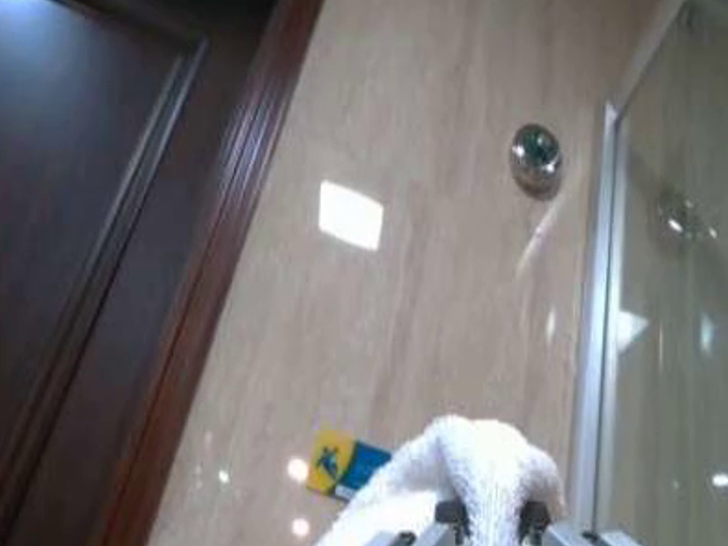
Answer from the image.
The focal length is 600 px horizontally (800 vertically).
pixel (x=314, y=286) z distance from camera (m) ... 0.877
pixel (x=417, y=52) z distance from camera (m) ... 1.061
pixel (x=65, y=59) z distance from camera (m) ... 1.092
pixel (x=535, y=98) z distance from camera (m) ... 1.063
